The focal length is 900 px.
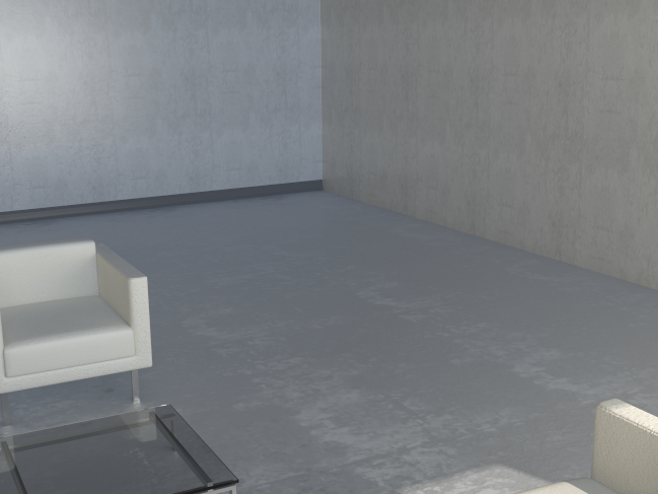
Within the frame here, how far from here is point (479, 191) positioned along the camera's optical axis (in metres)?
7.39

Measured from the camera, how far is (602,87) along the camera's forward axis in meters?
6.10

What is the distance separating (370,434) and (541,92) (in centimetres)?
364

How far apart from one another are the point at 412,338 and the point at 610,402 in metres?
2.38

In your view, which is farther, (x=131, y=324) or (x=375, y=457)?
(x=131, y=324)

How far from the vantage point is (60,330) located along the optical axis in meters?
3.97

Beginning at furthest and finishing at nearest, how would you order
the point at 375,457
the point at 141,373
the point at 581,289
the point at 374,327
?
the point at 581,289 > the point at 374,327 > the point at 141,373 > the point at 375,457

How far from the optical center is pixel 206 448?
325 centimetres

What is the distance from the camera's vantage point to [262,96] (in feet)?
30.3

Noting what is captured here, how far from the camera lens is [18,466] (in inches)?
123

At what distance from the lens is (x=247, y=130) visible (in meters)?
9.22

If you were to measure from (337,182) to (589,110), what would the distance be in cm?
366

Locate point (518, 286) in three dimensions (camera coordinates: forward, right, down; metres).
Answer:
(6.01, 1.24, 0.26)

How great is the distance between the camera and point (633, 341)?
4.95 metres

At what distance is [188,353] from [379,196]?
429 centimetres

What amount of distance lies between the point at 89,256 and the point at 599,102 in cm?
357

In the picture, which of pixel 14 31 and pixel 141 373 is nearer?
pixel 141 373

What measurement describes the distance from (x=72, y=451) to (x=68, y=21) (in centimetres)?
587

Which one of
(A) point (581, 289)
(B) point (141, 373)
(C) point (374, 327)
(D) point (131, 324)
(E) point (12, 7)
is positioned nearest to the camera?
(D) point (131, 324)

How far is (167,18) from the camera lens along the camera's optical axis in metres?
8.59

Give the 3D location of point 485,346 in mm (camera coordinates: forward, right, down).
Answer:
(4879, 829, 531)

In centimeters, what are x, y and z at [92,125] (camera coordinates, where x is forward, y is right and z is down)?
(845, -226, -116)

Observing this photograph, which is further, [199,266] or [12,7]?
[12,7]
